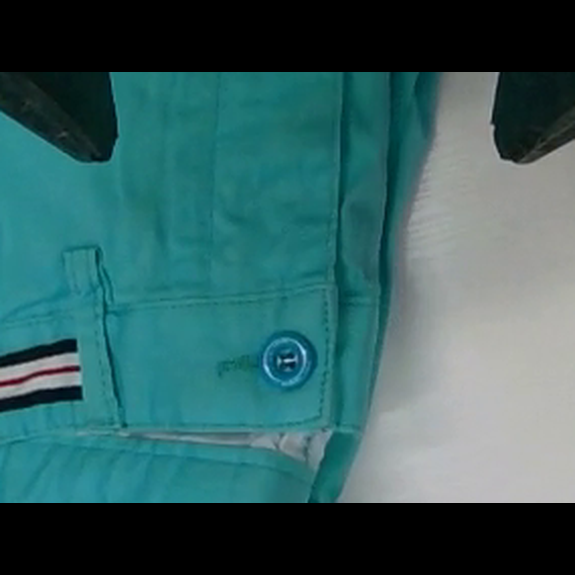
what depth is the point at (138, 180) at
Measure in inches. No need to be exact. Close to 9 in.
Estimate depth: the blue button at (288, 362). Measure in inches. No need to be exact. About 8 in.
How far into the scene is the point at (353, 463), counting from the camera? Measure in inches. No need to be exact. It's about 9 in away.
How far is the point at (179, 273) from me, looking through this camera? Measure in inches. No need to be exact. 9 in, roughly.
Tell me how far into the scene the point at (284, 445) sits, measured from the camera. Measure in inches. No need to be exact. Its depth is about 9 in.
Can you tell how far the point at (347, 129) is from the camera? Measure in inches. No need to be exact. It's about 8 in away.
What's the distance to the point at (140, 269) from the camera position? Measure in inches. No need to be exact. About 9 in from the camera.
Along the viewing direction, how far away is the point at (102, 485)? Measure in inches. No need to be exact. That's 9 in.
